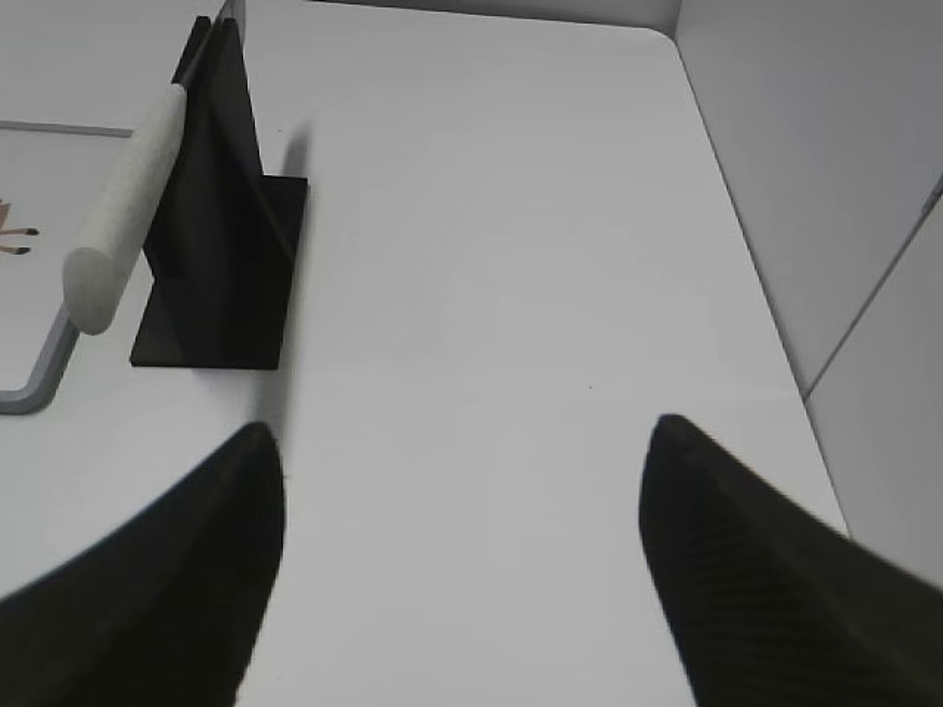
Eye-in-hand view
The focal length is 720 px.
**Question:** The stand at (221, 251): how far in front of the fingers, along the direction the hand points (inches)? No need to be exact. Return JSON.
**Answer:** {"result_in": 11}

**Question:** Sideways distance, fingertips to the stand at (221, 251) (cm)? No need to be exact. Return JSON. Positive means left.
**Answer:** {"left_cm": 13}

